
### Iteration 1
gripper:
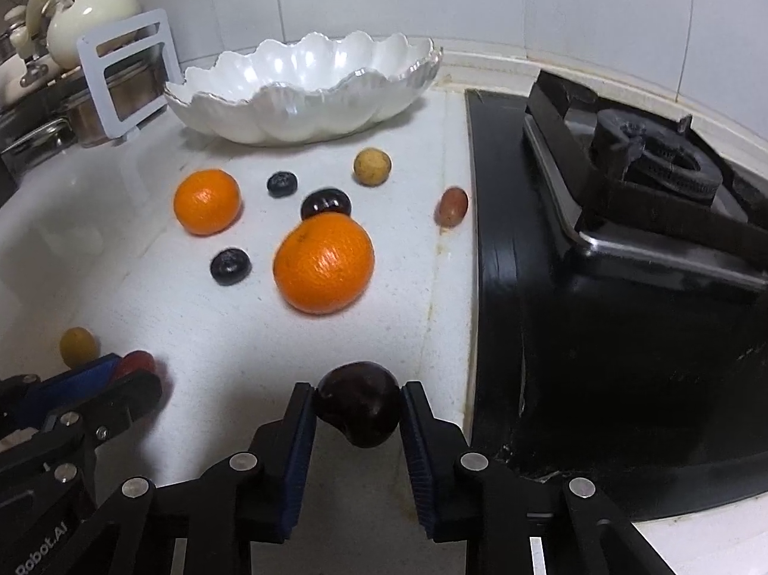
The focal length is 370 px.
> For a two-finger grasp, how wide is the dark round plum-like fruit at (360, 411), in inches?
1.1

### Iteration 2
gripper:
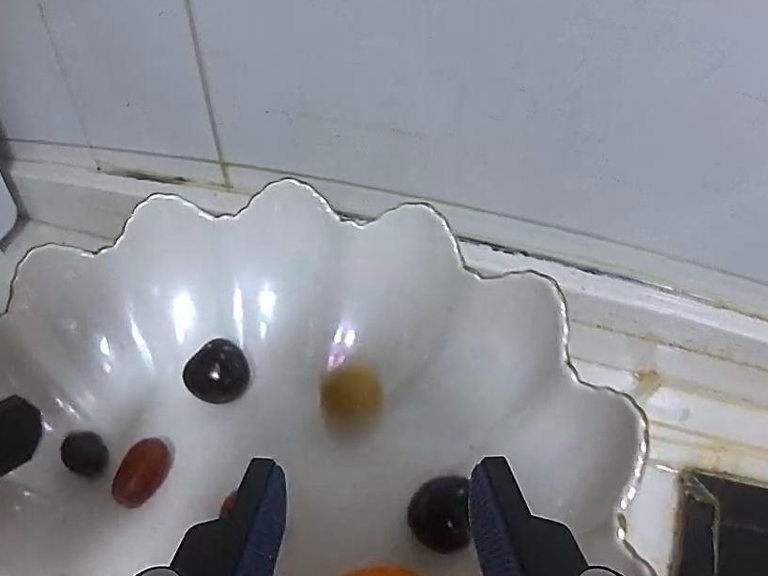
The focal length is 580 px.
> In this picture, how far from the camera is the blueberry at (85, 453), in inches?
9.0
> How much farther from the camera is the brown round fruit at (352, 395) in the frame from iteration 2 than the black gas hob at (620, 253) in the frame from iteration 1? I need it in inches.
2.8
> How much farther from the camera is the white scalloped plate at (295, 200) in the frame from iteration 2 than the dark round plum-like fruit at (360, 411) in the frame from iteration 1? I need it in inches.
5.7
